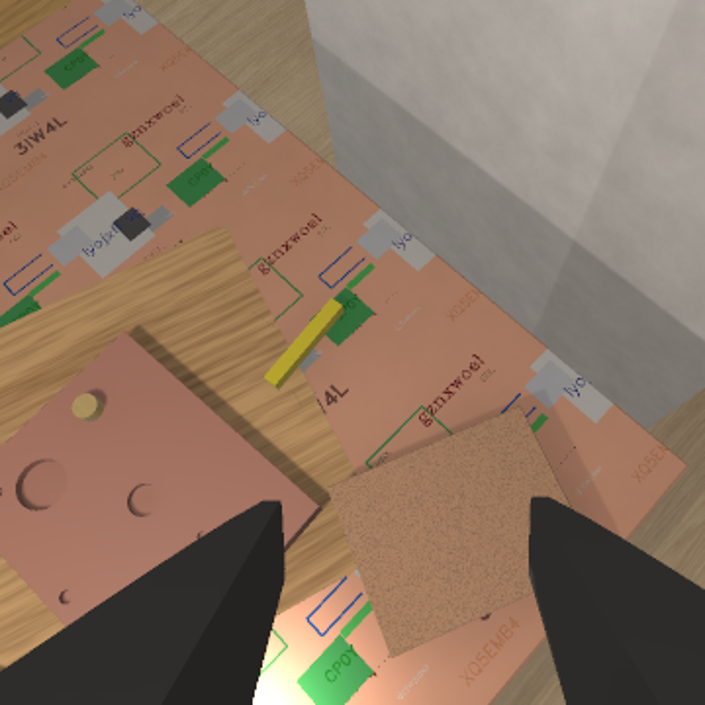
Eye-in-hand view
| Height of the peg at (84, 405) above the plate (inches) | 0.4 |
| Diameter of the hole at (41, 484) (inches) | 1.4 |
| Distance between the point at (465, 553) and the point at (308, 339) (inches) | 7.4 |
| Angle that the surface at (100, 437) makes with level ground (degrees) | 0 |
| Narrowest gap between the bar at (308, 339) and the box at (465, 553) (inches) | 3.4 |
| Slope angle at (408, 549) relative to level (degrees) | 0 |
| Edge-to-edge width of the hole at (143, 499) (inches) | 0.9 |
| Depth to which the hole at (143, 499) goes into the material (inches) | 0.2 |
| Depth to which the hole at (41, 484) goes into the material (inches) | 0.3 |
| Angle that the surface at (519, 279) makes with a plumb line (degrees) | 0 |
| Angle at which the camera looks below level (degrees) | 69 |
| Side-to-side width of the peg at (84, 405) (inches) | 0.7 |
